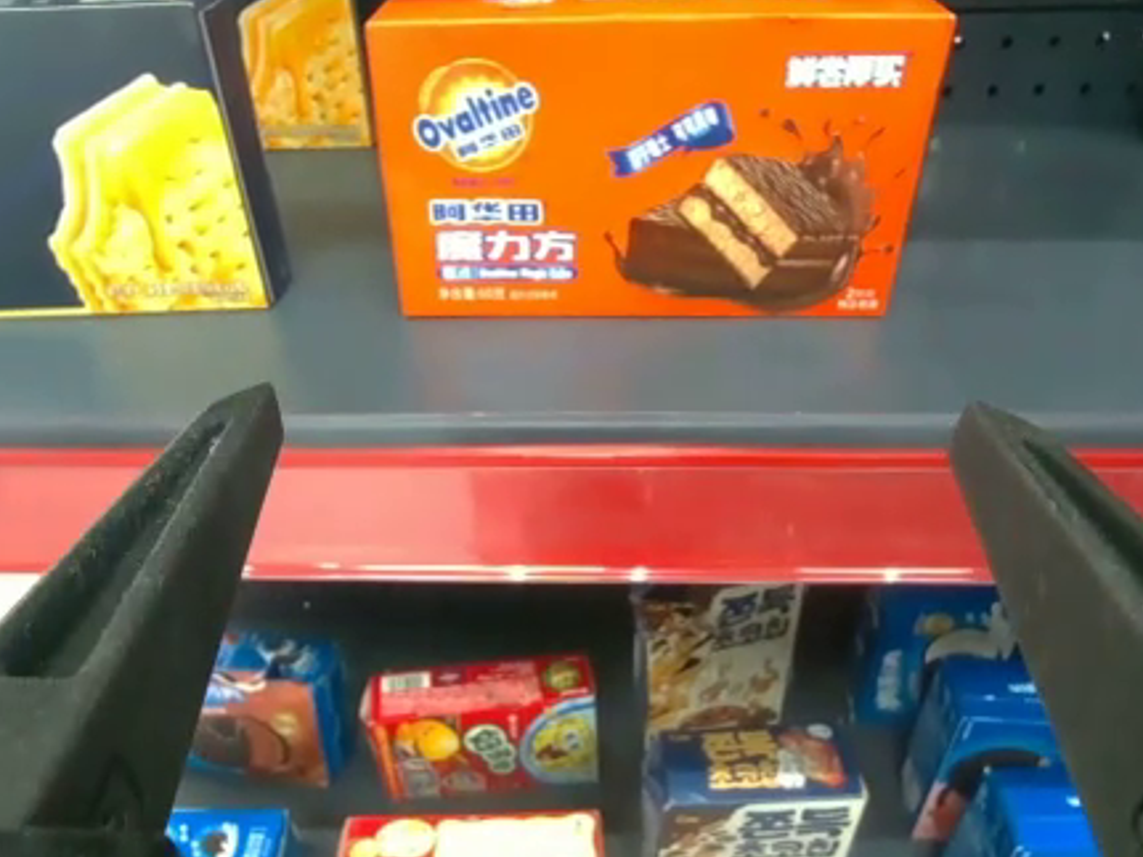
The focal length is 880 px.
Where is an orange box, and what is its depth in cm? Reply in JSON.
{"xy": [648, 147], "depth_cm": 27.5}
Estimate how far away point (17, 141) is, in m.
0.288
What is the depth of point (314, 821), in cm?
58.3
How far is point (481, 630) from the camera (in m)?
0.621
